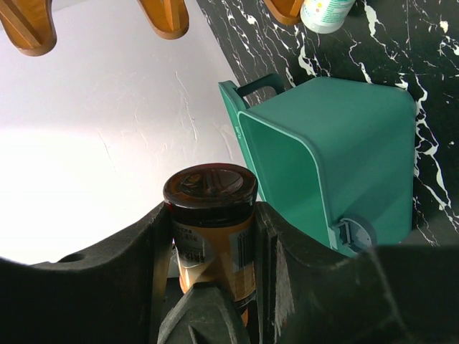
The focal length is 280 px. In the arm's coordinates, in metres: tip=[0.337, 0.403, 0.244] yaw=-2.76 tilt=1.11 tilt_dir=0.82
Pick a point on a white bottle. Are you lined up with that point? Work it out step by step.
White bottle: at (323, 16)
Spot straight below the gripper: right of the picture
Offset right in the picture ~ -0.121 m
Offset up in the picture ~ -0.056 m
Picture right, in the arm's axes = (cos(yaw), sin(yaw)) = (cos(-2.76), sin(-2.76)) = (-0.928, -0.372)
Picture up, in the arm's axes = (-sin(yaw), cos(yaw)) = (0.372, -0.928)
Move = offset right * picture right + offset up * picture up = -0.121 * (-0.928, -0.372) + (-0.056) * (0.372, -0.928) = (0.091, 0.097) m
New position = tip + move = (0.337, 0.403) + (0.091, 0.097) = (0.428, 0.500) m
Length of the move = sqrt(0.091**2 + 0.097**2) = 0.133 m
Lined up (within 0.02 m)? 0.133 >= 0.02, so no
